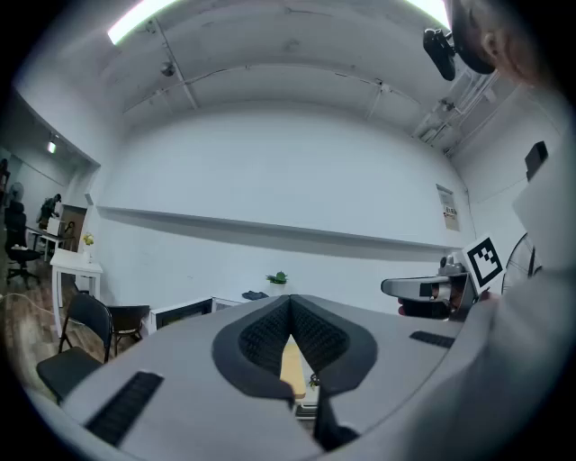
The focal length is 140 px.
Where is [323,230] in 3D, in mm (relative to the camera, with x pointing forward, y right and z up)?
(923, 246, -1)

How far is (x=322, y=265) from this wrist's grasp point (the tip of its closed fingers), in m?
0.977

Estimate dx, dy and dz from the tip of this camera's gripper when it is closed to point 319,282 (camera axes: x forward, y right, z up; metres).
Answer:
(0.885, 0.237, -0.351)

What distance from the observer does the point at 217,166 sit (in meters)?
1.045

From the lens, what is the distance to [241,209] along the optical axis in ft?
3.124

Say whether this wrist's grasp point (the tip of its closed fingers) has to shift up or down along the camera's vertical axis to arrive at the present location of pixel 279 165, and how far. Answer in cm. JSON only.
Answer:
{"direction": "up", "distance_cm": 58.3}

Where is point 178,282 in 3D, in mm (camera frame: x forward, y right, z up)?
(964, -964, -462)

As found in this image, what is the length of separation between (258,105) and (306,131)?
751 millimetres

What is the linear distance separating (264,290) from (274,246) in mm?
351

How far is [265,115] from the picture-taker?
1.213 meters

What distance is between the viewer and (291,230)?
1044 mm

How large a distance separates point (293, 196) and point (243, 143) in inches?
28.87

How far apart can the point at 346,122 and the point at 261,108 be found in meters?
0.990

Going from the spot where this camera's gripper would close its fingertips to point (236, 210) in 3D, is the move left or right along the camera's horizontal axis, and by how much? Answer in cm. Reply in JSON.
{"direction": "left", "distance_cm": 38.6}

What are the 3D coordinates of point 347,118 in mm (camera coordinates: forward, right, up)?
(1241, 693, 1299)

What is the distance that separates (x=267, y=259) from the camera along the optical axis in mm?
1029

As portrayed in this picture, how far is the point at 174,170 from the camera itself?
1046 mm

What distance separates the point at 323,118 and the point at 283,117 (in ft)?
1.452

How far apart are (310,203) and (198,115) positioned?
1.853 meters

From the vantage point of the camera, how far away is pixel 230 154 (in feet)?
3.524

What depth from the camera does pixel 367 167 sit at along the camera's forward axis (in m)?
1.074

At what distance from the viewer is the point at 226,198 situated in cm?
97.2
